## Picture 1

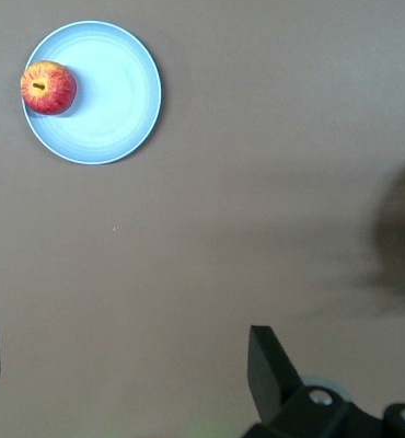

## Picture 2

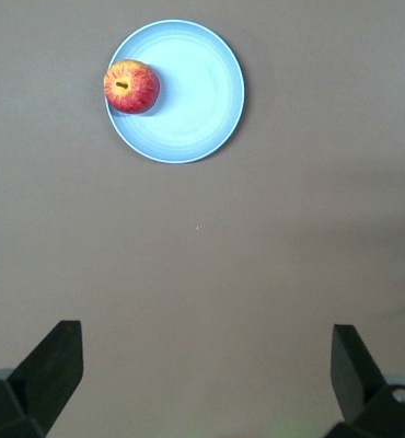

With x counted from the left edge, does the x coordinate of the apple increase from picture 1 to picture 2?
yes

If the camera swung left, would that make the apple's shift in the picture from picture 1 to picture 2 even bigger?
yes

